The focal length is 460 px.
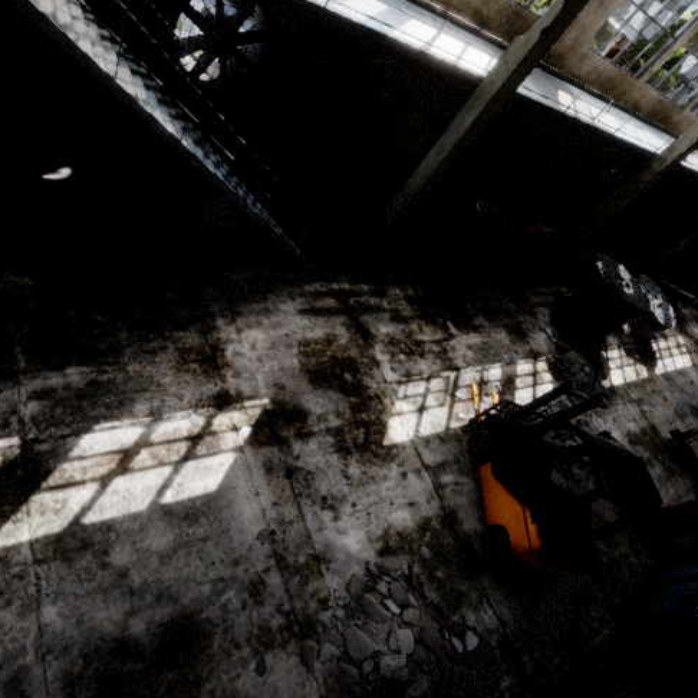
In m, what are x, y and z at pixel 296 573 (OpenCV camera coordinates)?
(-0.73, 3.03, 6.21)

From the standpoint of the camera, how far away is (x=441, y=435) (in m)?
9.12

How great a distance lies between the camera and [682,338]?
759 inches

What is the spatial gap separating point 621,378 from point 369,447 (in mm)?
10144

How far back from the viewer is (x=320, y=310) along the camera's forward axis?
30.5 feet

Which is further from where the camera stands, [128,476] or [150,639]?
[128,476]

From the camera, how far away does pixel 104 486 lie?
5520 millimetres

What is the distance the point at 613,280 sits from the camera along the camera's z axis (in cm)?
1360

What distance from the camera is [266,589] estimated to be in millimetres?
5898

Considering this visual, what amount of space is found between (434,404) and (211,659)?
5946 mm

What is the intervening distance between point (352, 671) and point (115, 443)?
13.8 feet

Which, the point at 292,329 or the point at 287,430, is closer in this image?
the point at 287,430

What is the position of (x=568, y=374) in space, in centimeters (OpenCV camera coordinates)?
(588, 68, 1296)

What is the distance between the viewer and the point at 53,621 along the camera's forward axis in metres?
4.61

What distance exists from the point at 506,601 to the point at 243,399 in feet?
17.7

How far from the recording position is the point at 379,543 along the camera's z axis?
23.4 feet

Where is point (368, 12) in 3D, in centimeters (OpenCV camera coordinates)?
(31, -592, 803)

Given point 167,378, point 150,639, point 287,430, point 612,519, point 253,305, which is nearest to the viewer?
point 150,639

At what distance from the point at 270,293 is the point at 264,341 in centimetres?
118

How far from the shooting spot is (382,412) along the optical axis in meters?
8.64

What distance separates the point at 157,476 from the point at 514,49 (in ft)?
32.0

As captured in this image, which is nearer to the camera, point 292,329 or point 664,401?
point 292,329

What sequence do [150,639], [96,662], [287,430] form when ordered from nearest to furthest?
[96,662], [150,639], [287,430]
